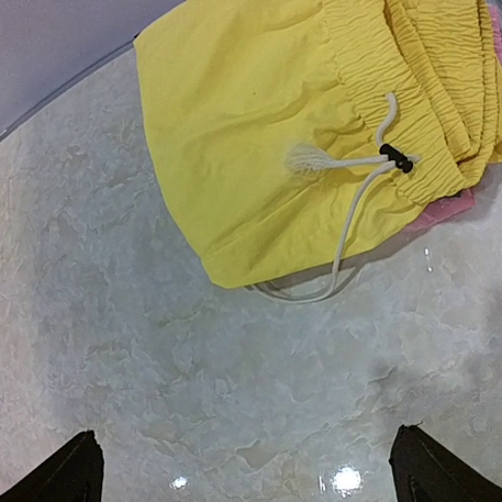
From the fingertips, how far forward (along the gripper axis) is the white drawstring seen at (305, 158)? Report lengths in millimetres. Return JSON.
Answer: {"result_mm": 177}
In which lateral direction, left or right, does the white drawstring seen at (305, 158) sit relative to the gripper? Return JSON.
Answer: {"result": "right"}
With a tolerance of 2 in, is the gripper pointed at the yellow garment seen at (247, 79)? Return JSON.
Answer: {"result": false}
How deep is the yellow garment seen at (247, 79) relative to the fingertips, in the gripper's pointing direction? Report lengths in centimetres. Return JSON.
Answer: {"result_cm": 23.6}
